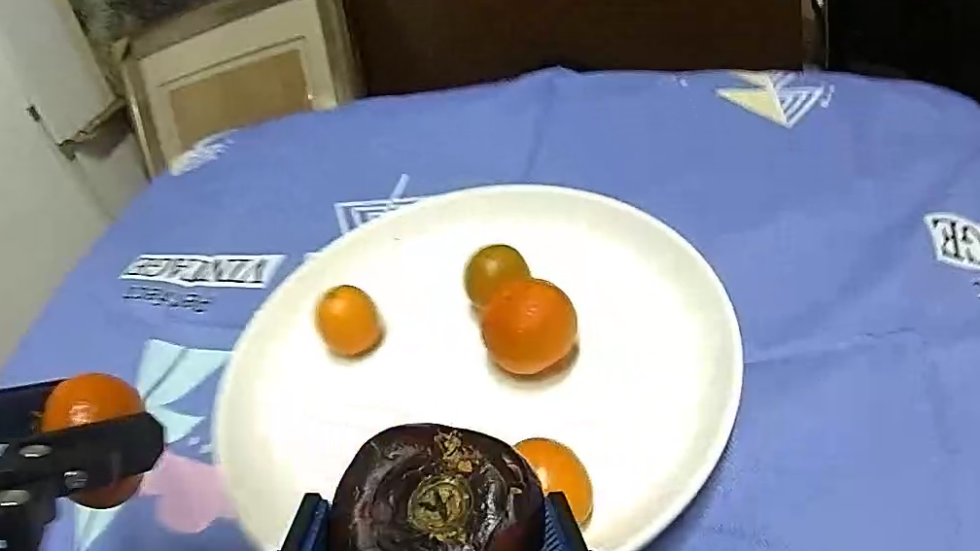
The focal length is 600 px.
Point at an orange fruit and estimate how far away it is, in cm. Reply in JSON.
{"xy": [527, 321], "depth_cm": 26.3}
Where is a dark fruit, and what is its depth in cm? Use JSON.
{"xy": [435, 513], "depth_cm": 11.2}
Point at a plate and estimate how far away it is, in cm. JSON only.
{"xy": [646, 403], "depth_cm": 25.8}
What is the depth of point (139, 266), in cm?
48.5
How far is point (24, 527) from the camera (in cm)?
9.7
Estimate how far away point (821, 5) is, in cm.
71.6
